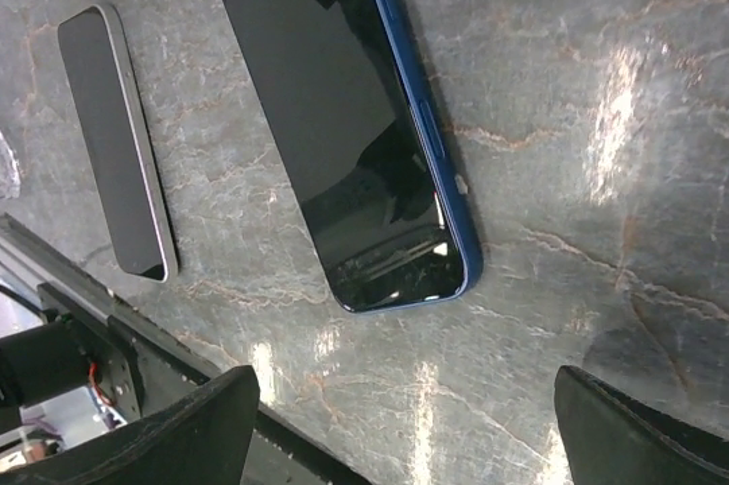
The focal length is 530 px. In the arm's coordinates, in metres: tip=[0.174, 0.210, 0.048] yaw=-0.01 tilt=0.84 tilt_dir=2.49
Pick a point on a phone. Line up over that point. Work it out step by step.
Phone: pixel (336, 72)
Going straight down, the gripper lands at: (481, 332)
Offset right in the picture ≈ -0.053 m
Offset up in the picture ≈ 0.079 m
Picture right, in the arm's axes = (cos(yaw), sin(yaw)) = (cos(-0.01), sin(-0.01)) = (1.000, -0.010)
Picture up, in the arm's axes = (-sin(yaw), cos(yaw)) = (0.010, 1.000)
Move = offset right × picture right + offset up × picture up = -0.053 × (1.000, -0.010) + 0.079 × (0.010, 1.000) = (-0.052, 0.080) m
Goal = tip + move = (0.174, 0.210) + (-0.052, 0.080) = (0.122, 0.290) m
Length of the move = √((-0.052)² + 0.080²) = 0.095 m
Lined up already (within 0.02 m)? 0.095 ≥ 0.02, so no
